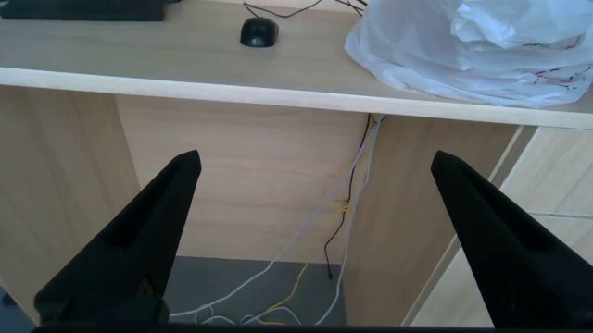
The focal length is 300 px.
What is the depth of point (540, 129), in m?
0.343
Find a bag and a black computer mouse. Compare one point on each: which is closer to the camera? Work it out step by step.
Bag: pixel (419, 45), depth ~ 30.1 cm
Black computer mouse: pixel (260, 28), depth ~ 43.2 cm
Comparison: 30.1 < 43.2
Closer: bag
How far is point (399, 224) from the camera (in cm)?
68.2
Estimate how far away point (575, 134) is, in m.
0.349
